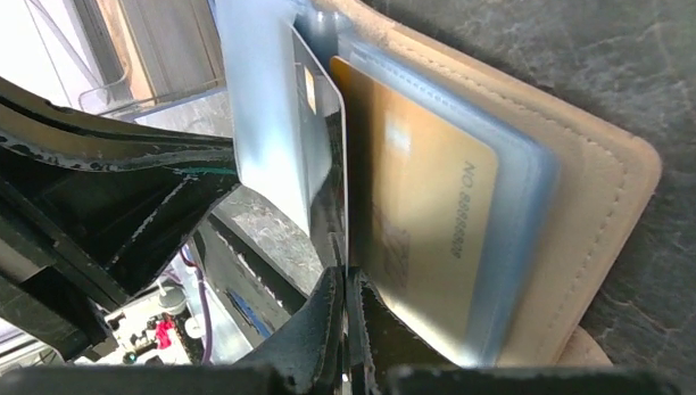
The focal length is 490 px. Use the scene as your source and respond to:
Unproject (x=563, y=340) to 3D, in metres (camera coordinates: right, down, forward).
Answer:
(0.042, 0.028, 0.095)

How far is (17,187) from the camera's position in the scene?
140mm

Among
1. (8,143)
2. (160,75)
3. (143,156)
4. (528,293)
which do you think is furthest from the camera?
(160,75)

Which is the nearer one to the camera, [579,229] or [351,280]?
[579,229]

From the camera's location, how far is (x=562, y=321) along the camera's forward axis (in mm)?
93

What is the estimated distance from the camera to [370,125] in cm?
12.0

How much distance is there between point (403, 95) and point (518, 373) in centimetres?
8.0

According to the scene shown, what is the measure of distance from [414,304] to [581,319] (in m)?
0.047

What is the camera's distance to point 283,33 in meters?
0.135

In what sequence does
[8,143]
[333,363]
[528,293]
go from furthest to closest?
[8,143], [528,293], [333,363]

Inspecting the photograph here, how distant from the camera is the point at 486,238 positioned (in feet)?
0.327

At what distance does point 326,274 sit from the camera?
0.433 feet

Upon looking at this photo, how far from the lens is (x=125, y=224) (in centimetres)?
18.3

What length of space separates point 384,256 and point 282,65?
0.061 metres

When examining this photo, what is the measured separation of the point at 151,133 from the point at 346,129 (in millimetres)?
94

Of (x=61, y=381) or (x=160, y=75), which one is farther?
(x=160, y=75)

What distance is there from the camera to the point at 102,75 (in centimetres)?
30.4

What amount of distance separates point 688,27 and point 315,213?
110 mm

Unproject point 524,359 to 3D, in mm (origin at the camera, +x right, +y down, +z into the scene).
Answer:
(39, 36, 106)

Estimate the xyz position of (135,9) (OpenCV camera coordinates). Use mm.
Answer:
(-79, -70, 186)

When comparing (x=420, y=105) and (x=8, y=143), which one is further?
(x=8, y=143)

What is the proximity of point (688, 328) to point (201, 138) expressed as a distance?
174 millimetres

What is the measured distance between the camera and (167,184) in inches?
7.42
